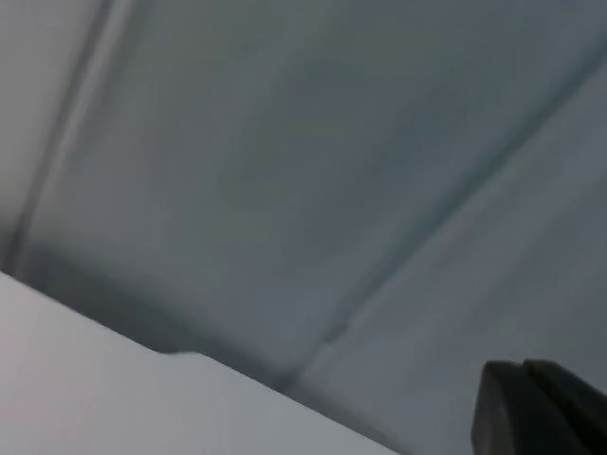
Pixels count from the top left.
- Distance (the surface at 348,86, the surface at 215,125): 0.144 m
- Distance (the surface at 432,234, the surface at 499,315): 0.118 m
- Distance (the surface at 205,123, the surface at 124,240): 0.203 m
